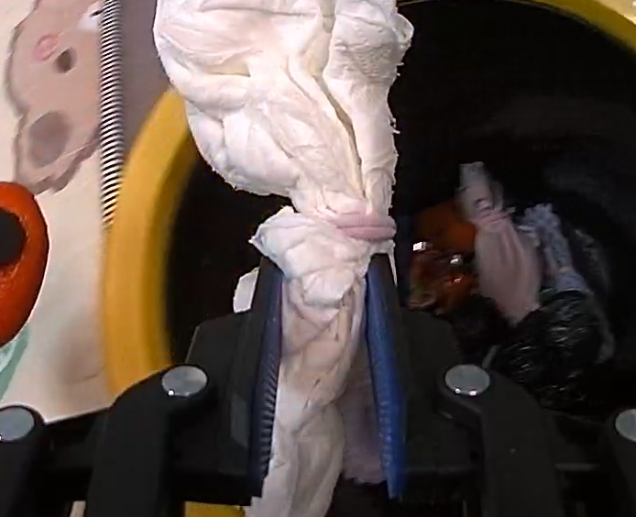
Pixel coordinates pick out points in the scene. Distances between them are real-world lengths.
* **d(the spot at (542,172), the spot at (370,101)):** 11.4 inches
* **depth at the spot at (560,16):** 7.8 inches
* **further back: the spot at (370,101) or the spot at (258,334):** the spot at (370,101)
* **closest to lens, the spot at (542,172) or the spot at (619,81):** the spot at (619,81)
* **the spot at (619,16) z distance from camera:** 7.0 inches
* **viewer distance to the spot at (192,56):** 4.9 inches
